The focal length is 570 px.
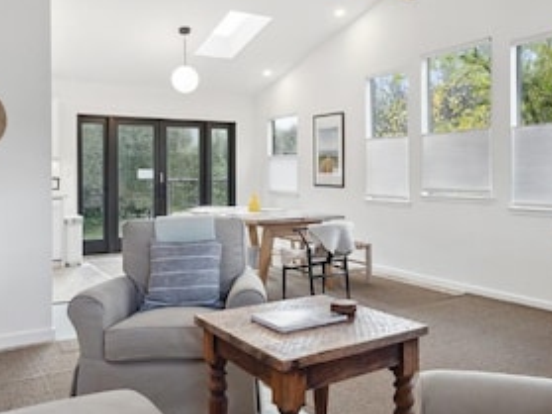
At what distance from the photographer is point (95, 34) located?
21.0 feet

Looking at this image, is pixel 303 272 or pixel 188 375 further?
pixel 303 272

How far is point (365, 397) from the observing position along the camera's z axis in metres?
2.97

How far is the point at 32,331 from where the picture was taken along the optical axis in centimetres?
403

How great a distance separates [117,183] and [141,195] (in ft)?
1.26

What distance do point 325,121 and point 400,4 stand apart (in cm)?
183

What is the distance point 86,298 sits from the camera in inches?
104

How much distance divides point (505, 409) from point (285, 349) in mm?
698

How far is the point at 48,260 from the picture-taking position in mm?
4066

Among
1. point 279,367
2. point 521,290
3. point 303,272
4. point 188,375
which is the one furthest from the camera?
point 303,272

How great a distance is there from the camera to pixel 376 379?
318cm

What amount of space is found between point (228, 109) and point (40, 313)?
5.40 metres

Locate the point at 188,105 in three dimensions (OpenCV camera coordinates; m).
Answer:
(-1.30, -1.53, 8.55)

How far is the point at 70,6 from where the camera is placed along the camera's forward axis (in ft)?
18.9

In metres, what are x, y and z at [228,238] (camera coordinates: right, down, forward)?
(-0.26, 0.17, 3.20)

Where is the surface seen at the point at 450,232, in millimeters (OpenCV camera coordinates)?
(1717, 246, 5584)

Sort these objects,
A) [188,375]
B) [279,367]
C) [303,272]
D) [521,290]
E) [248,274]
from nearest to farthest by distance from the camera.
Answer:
[279,367], [188,375], [248,274], [521,290], [303,272]

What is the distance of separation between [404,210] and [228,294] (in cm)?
362

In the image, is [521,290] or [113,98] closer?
[521,290]

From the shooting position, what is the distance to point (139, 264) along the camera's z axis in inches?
122

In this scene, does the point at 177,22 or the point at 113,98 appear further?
the point at 113,98

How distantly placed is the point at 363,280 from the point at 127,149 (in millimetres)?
4083

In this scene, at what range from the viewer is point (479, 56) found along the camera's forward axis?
5.23 meters
